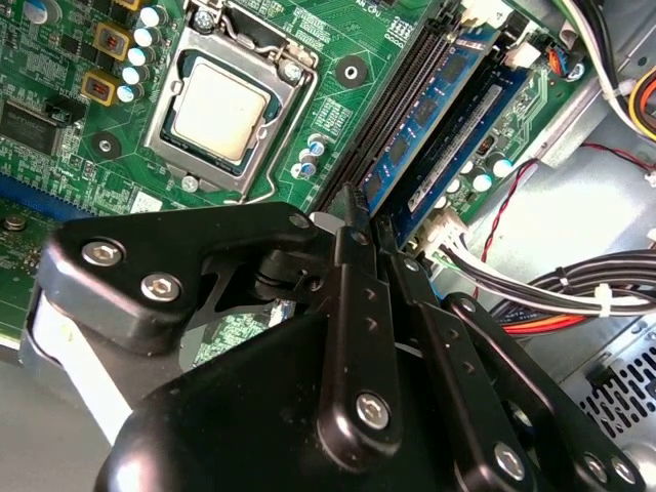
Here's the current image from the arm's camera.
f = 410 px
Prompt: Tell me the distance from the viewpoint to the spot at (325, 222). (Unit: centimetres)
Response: 13.4

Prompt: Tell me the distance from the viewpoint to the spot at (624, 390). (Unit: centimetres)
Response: 23.8

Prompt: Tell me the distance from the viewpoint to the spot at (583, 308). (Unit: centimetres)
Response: 14.2

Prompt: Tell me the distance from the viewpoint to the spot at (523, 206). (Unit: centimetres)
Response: 19.6

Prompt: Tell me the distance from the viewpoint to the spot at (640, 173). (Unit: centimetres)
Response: 19.0

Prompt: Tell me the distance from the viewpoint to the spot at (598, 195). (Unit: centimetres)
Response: 19.5

